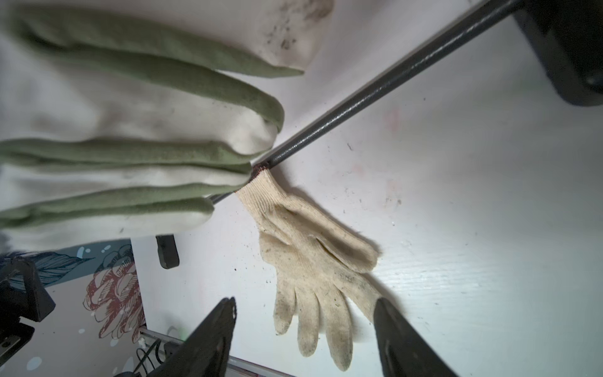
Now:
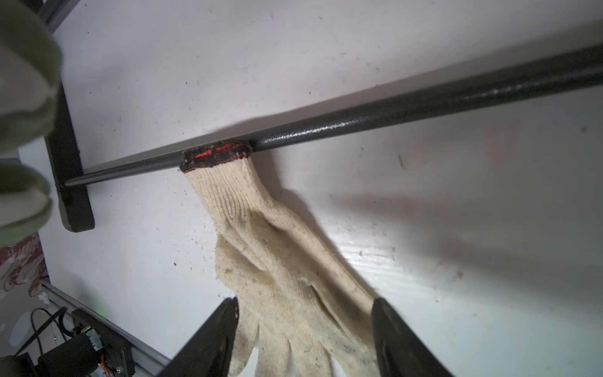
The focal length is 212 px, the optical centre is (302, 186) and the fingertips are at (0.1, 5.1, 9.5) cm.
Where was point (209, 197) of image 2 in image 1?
[250, 203]
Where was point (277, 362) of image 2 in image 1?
[311, 315]
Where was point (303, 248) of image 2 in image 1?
[310, 219]
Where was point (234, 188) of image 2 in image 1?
[263, 192]
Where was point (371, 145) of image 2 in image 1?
[332, 143]
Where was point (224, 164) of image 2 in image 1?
[255, 178]
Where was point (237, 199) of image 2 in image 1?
[266, 200]
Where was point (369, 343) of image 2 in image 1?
[361, 267]
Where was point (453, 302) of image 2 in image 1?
[402, 222]
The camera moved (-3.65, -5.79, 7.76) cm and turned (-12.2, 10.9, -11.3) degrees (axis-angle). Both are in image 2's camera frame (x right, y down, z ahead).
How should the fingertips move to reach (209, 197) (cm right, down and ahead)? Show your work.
In image 1: (250, 203)
Lens distortion: small
With the camera's turn undone = (250, 203) rotated by (12.2, -10.9, 11.3) degrees = (206, 142)
Disparity in y = 142 − 197 = -55 px
Pixels from centre = 142 − 186 = -44 px
Depth = (focal length × move down − pixels from centre × move ahead) ÷ disparity = (212 × (-5.79) − (-44) × 7.76) ÷ (-55) = (-1227.48 − (-341.44)) ÷ (-55) = -886.04 ÷ (-55) = 16.1 cm
Right of the camera = (x − centre x) × depth ÷ focal length = (209 − 302) × 16.1 ÷ 212 = -7.1 cm
Down from the camera = (y − centre y) × depth ÷ focal length = (197 − 186) × 16.1 ÷ 212 = 0.8 cm
Offset = (right, down, depth) − fingertips = (-7.1, 0.8, 16.1) − (0.1, 5.1, 9.5) = (-7.2, -4.3, 6.6) cm
Between the fingers? no
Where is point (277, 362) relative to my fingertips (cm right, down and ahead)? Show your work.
In image 1: (311, 315)
Lens distortion: small
With the camera's turn undone = (311, 315) rotated by (12.2, -10.9, 11.3) degrees = (252, 257)
Disparity in y = 257 − 362 = -105 px
Pixels from centre = 257 − 186 = 71 px
Depth = (focal length × move down − pixels from centre × move ahead) ÷ disparity = (212 × (-5.79) − 71 × 7.76) ÷ (-105) = (-1227.48 − 550.96) ÷ (-105) = -1778.44 ÷ (-105) = 16.9 cm
Right of the camera ≈ -2.0 cm
Down from the camera ≈ 13.1 cm
Offset = (right, down, depth) − fingertips = (-2.0, 13.1, 16.9) − (0.1, 5.1, 9.5) = (-2.1, 8.0, 7.4) cm
Between the fingers? no
